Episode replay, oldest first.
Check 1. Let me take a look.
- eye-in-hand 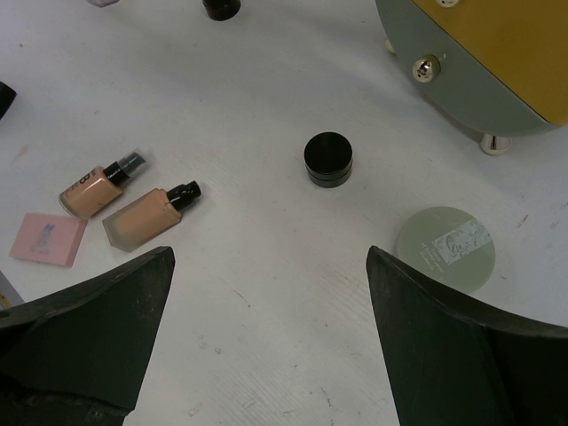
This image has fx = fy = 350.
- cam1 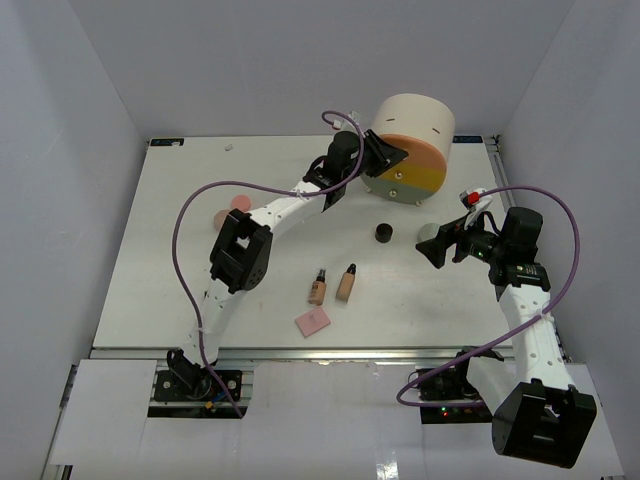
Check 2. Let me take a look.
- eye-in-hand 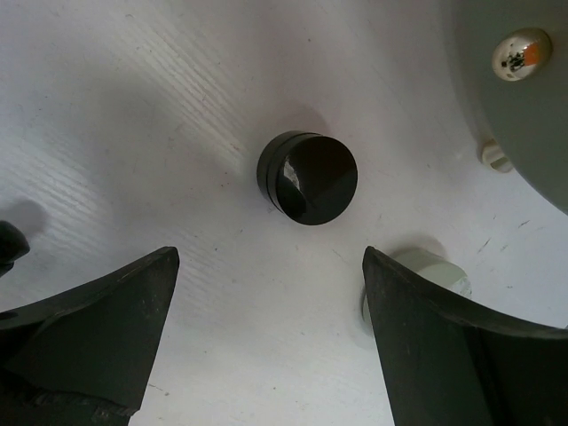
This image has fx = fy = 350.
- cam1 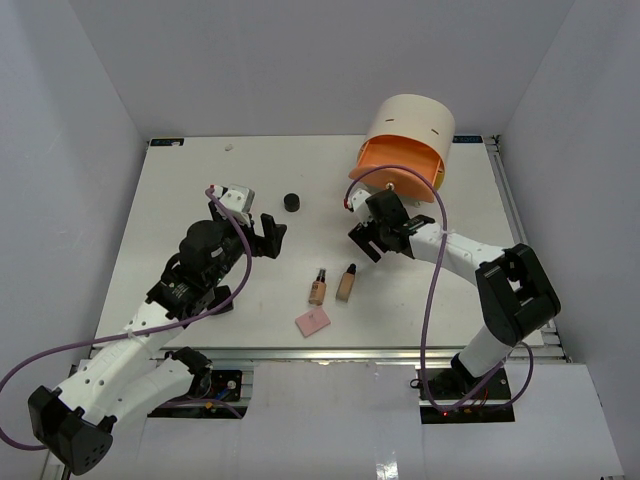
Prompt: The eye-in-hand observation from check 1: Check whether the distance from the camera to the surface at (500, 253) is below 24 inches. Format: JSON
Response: {"value": true}

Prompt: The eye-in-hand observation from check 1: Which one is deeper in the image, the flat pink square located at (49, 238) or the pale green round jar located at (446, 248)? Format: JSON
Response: {"value": "flat pink square"}

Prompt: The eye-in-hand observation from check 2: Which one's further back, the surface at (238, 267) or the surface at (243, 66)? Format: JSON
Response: {"value": "surface at (238, 267)"}

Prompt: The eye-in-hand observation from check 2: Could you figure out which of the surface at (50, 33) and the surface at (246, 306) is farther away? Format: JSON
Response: {"value": "surface at (246, 306)"}

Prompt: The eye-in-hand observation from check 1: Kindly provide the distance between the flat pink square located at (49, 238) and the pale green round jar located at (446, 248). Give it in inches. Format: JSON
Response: {"value_in": 15.6}

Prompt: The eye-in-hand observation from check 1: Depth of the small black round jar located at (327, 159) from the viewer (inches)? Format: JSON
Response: {"value_in": 12.7}

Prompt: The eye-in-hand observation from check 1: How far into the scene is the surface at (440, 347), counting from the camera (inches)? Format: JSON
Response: {"value_in": 3.2}

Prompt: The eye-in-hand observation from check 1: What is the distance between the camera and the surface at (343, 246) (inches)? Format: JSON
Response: {"value_in": 12.8}

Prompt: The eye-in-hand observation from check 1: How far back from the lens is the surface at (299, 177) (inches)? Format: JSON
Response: {"value_in": 14.0}

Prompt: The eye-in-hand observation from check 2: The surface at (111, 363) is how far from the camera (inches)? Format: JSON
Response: {"value_in": 3.7}

